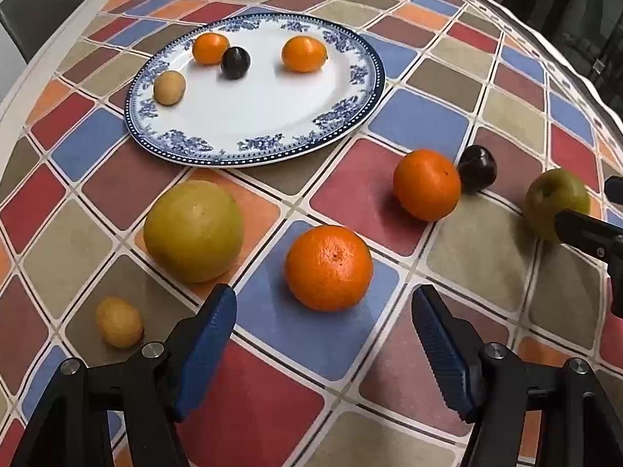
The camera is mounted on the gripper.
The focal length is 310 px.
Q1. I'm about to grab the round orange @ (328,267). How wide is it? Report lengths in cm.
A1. Just about 4.0 cm.

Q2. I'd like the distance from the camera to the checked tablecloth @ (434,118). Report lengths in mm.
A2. 230 mm, roughly.

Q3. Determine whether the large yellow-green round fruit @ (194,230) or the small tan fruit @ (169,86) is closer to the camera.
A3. The large yellow-green round fruit, I think.

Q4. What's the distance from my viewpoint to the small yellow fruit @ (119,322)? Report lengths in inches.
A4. 4.7 in, roughly.

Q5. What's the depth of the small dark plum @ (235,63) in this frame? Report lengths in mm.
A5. Looks like 226 mm.

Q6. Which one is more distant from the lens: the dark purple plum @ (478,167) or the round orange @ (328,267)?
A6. The dark purple plum lies farther out.

